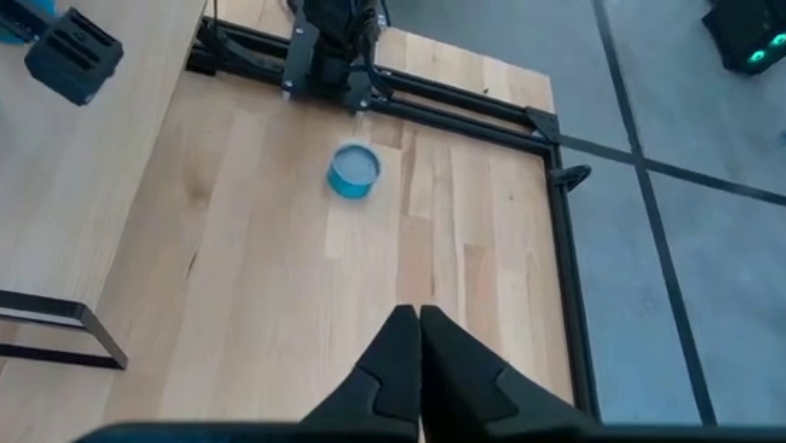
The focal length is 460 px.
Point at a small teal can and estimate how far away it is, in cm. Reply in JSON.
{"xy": [355, 170], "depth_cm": 59.1}
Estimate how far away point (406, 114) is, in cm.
68.7
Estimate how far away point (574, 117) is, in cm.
223.9
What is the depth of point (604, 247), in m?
1.932
